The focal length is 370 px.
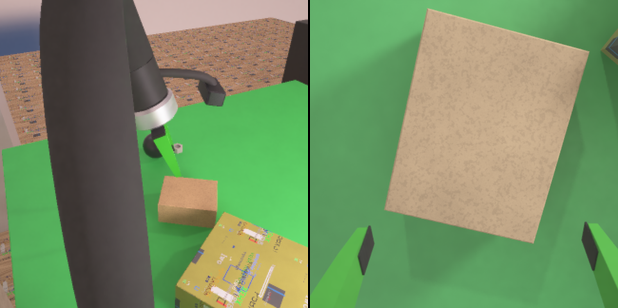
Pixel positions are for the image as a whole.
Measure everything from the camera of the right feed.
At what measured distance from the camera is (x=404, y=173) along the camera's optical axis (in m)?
0.204

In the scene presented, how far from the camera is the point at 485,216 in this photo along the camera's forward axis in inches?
8.19

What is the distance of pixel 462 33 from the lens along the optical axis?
0.624 ft

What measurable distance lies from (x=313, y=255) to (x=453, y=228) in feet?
0.332

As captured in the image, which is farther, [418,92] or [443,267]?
[443,267]

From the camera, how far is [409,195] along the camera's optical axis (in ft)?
0.678

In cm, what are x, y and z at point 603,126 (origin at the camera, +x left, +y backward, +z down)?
(-9.5, -24.6, -1.9)

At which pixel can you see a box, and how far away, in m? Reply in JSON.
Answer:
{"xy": [483, 126], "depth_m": 0.199}

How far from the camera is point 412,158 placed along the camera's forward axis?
0.203 meters

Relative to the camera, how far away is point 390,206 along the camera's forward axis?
0.682ft

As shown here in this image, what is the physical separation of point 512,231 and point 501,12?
137mm

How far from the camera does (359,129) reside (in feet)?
0.820

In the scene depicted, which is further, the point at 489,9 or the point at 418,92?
the point at 489,9

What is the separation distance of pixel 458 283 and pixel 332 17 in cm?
20.1

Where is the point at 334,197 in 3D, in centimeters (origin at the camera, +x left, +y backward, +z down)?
(9.0, -25.9, 3.0)

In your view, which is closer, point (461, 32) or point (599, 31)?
point (461, 32)

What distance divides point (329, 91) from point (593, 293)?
0.236m

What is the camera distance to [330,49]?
24.1 centimetres
